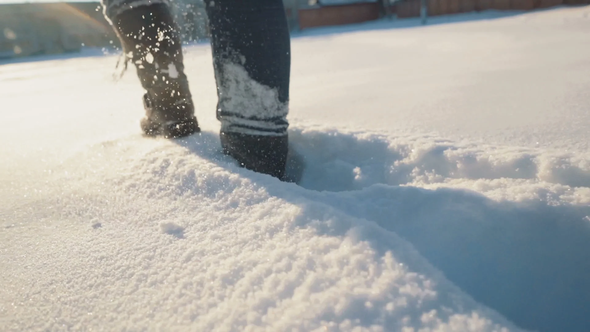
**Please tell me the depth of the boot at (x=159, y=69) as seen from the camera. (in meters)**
0.843 meters

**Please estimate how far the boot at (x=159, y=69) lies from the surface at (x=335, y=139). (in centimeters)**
37.8 centimeters

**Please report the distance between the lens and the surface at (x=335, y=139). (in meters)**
0.756 meters

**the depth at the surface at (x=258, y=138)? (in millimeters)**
685 millimeters

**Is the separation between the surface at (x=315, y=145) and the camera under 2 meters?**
yes

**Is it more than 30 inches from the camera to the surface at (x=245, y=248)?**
no

